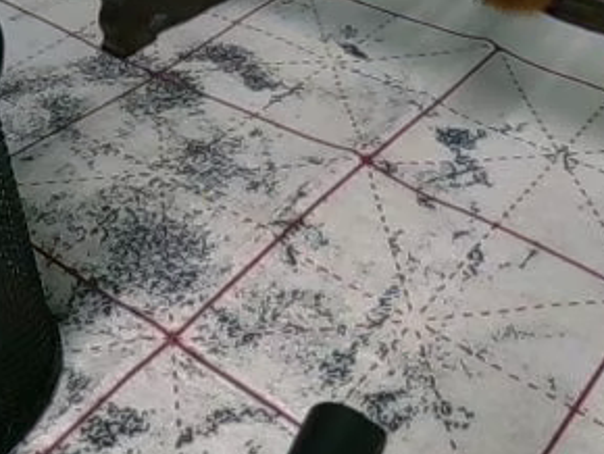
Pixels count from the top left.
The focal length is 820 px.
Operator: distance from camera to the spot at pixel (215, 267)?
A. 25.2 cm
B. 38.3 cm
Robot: A
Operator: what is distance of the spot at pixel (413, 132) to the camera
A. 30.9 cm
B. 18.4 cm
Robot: A
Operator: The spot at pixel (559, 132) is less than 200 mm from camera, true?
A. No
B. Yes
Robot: A
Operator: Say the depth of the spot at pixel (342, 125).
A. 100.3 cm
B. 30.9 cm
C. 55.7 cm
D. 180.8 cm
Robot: B
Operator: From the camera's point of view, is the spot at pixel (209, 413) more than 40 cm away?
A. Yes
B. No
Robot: B
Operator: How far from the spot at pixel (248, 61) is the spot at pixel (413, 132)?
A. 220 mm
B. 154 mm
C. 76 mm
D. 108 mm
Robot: C
